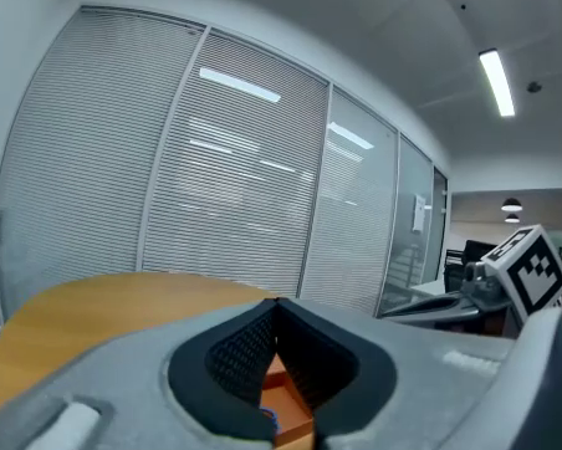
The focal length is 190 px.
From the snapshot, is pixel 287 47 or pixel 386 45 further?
pixel 386 45

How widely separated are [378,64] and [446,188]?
269.7cm

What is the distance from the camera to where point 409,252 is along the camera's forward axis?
85.96 inches

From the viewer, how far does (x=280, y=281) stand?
1.33 m

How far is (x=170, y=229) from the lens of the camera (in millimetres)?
976

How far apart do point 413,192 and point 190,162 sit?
2522 millimetres

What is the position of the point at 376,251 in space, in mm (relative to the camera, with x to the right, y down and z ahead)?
(974, 286, 1810)

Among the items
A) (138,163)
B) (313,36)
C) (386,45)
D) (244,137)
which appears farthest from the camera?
(386,45)

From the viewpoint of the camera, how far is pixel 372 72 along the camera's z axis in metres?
1.65

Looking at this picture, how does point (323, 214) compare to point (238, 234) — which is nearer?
point (238, 234)

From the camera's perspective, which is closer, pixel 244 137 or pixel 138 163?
pixel 138 163

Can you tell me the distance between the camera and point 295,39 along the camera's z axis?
1.19 metres

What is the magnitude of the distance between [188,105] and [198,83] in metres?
0.17

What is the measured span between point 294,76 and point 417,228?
2364mm

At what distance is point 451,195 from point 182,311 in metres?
4.68

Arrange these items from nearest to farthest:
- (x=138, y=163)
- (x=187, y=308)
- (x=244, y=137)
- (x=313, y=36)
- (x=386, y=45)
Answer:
(x=187, y=308)
(x=138, y=163)
(x=244, y=137)
(x=313, y=36)
(x=386, y=45)

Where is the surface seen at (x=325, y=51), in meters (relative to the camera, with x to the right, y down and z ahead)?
(0.426, -1.645, 1.339)

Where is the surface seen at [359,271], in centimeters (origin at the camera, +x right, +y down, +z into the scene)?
(75.4, 45.6, 171.4)

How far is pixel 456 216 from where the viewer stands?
3329 mm

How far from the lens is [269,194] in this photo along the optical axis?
1231 mm

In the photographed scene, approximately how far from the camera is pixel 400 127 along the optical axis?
1.94 m

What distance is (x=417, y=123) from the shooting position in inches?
85.16

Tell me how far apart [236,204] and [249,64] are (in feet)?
3.37
